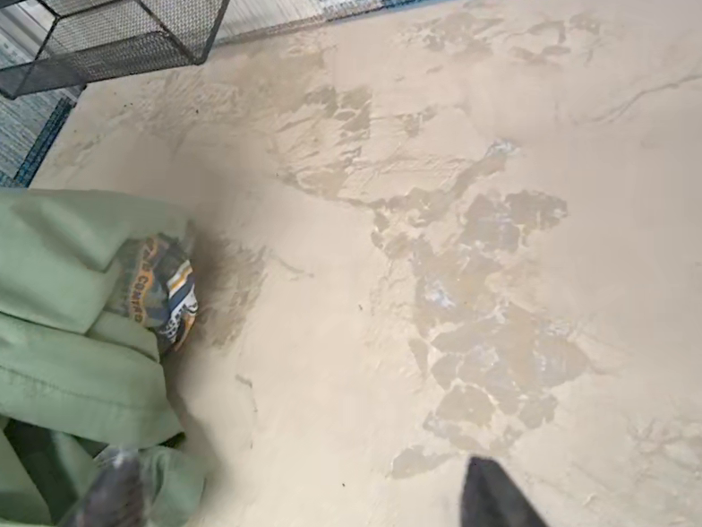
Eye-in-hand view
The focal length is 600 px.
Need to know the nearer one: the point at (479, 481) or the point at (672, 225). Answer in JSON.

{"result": "point at (479, 481)"}

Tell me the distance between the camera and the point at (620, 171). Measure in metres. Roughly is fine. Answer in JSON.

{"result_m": 0.36}

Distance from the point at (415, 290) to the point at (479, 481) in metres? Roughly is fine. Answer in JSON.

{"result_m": 0.30}

